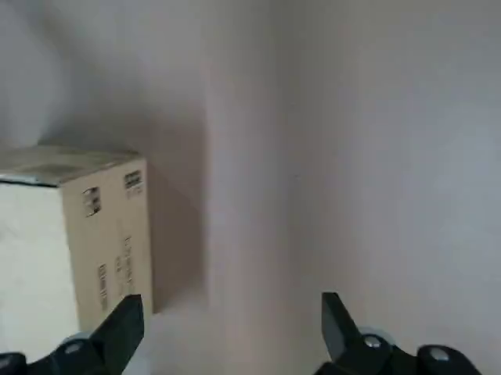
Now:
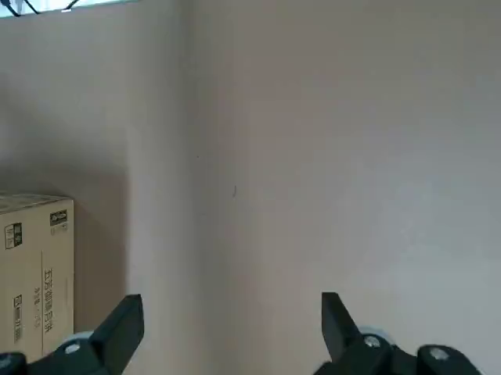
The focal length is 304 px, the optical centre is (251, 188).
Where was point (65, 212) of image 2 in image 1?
[139, 172]
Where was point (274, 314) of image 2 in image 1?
[374, 294]
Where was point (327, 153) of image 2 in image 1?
[469, 99]
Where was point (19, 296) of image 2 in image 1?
[103, 266]
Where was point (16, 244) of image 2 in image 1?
[94, 211]
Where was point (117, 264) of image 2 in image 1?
[195, 230]
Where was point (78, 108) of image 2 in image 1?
[146, 49]
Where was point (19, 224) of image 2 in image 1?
[97, 188]
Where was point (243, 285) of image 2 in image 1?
[340, 260]
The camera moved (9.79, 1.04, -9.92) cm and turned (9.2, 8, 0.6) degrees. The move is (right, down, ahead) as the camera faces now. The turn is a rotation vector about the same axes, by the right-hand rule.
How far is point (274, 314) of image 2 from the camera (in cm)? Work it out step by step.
Same point in image 1: (374, 294)
Lens distortion: small
Corrected for the turn = (374, 294) rotated by (-9.2, -8, -0.6) degrees = (335, 345)
Parallax in x = 335 - 274 = 61 px
Pixels from centre = 335 - 251 = 84 px
Depth = (focal length · move right - pixels from centre · move ahead) / parallax = (304 · 9.79 - 84 · (-9.92)) / 61 = (2976.16 - (-833.28)) / 61 = 3809.44 / 61 = 62.4 cm
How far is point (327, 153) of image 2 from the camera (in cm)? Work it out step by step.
Same point in image 1: (469, 99)
Lens distortion: small
Corrected for the turn = (469, 99) rotated by (-9.2, -8, -0.6) degrees = (404, 153)
Parallax in x = 404 - 327 = 77 px
Pixels from centre = 404 - 251 = 153 px
Depth = (focal length · move right - pixels from centre · move ahead) / parallax = (304 · 9.79 - 153 · (-9.92)) / 77 = (2976.16 - (-1517.76)) / 77 = 4493.92 / 77 = 58.4 cm
